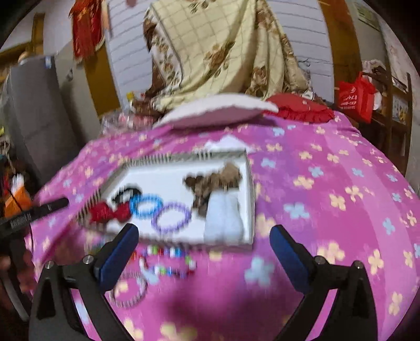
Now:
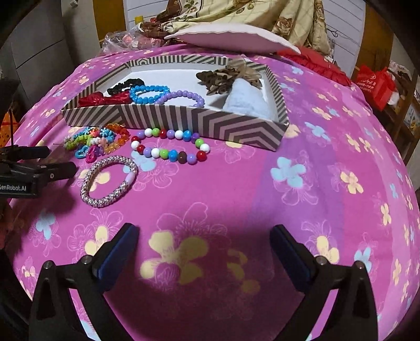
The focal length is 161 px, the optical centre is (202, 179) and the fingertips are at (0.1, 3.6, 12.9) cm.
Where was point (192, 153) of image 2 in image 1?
[183, 271]
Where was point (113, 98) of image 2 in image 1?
[117, 212]
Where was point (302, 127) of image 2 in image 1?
[280, 215]
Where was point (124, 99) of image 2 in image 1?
[126, 213]
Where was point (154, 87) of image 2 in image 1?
[149, 195]
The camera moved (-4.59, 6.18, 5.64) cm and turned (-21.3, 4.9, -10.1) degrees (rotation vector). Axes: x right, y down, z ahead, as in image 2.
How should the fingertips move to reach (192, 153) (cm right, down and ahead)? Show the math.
Match in image 1: (183, 271)
Lens distortion: too large to triangulate
Depth by eye: about 15.9 cm
Right of the camera = (x - centre x) * depth / focal length = (192 - 202) * 15.9 / 161 = -1.0 cm
Down from the camera = (y - centre y) * depth / focal length = (153 - 179) * 15.9 / 161 = -2.6 cm
From the fingertips = (right, down, depth) - fingertips = (-1.0, -2.6, 15.9) - (0.1, 3.6, 12.9) = (-1.1, -6.2, 3.0) cm
Between the fingers? no
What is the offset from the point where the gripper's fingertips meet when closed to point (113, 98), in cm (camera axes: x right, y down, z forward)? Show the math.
Match in image 1: (117, 212)
Lens distortion: too large to triangulate
Depth by eye: about 20.5 cm
Right of the camera: about -14.1 cm
Down from the camera: about -12.9 cm
From the fingertips = (right, down, depth) - fingertips = (-14.1, -12.9, 20.5) - (0.1, 3.6, 12.9) = (-14.2, -16.5, 7.6) cm
Between the fingers? no
